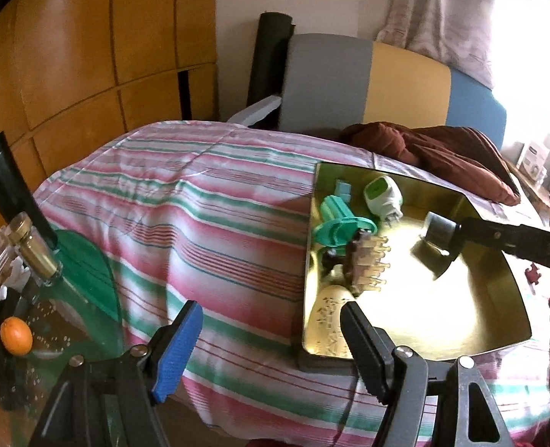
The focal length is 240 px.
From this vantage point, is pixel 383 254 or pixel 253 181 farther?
pixel 253 181

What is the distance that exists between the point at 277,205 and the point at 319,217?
7.1cm

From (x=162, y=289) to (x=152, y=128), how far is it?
0.620 m

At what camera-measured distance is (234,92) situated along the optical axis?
1.290 meters

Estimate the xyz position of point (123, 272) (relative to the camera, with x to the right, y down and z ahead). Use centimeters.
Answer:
(-18.1, 5.5, 23.2)

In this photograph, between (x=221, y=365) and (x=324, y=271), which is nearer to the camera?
(x=221, y=365)

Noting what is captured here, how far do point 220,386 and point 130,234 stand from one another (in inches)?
9.41

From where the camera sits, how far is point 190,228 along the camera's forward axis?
297 mm

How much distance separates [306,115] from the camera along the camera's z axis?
99.0 centimetres

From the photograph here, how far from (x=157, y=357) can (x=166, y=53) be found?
1189 mm

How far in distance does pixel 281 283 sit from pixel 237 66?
1399mm

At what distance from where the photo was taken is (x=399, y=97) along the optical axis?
2.639 feet

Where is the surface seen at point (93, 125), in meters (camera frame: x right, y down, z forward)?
(-0.632, -0.361, 0.589)

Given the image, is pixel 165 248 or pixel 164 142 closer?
pixel 165 248

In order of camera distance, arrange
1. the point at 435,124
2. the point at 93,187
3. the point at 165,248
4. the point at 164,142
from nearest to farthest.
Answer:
the point at 165,248, the point at 93,187, the point at 164,142, the point at 435,124

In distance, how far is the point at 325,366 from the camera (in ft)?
0.540

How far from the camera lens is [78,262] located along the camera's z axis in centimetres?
24.3

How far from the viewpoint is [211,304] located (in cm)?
21.8

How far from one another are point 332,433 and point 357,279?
0.452 ft

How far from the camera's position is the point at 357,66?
809 millimetres

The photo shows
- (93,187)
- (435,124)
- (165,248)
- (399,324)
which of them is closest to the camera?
(399,324)

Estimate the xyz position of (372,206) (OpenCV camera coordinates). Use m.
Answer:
(0.135, -0.026, 0.305)

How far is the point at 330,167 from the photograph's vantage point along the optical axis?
13.43 inches
